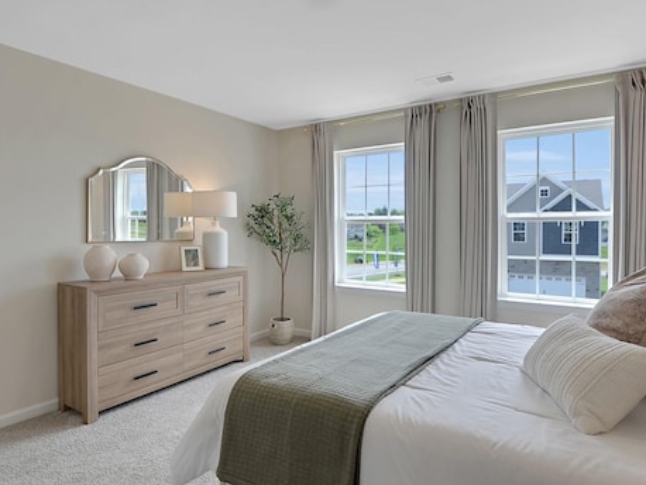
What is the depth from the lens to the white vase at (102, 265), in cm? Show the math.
Edge pixels: (100, 244), (100, 280)
True span across the line of sight ≈ 26.0 cm
Span in pixels = 280 - 244 = 36 px
Focal length ≈ 420 px
Distance from the camera = focal length · true span / span in pixels = 420 · 26.0 / 36 = 303.3 cm
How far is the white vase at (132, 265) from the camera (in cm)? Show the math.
Edge pixels: (118, 266), (149, 266)
True span across the line of sight ≈ 23.5 cm
Span in pixels = 149 - 118 = 31 px
Distance from the camera = focal length · true span / span in pixels = 420 · 23.5 / 31 = 318.4 cm
